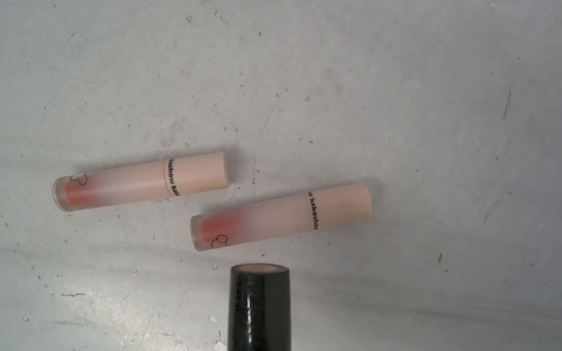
Of point <231, 191> and point <258, 333>, which one is farther from the camera? point <231, 191>
what depth is point <149, 111> at 6.7in
distance camera point <315, 196> 6.3in
From where this photo was taken, how far away is point <333, 239>? 6.4in
I need the actual distance from point <407, 28> to point <258, 333>, not the on-screen one. 6.9in
So how far away from us is point <423, 108> in this picture? 6.9in
distance camera point <407, 28> 7.2in
